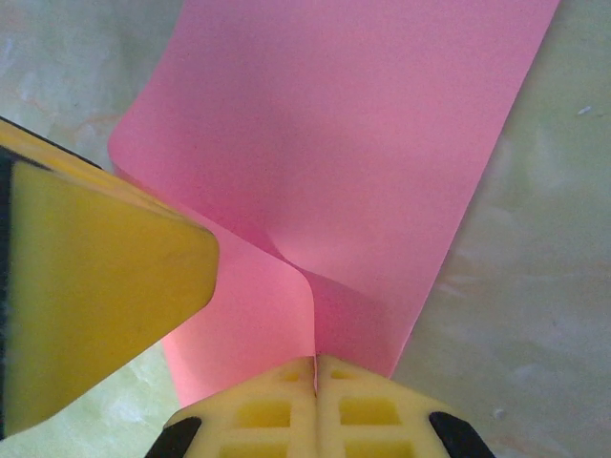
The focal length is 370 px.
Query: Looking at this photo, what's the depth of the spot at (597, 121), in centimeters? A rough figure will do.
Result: 7 centimeters
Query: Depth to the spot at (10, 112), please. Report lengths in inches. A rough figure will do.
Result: 6 inches
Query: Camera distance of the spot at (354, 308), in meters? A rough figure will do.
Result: 0.09 meters
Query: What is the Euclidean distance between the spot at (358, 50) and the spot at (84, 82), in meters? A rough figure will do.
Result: 0.10 meters
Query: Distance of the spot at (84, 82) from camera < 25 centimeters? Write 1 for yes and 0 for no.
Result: 1
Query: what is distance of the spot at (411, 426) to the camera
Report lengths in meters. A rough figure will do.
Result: 0.06 meters
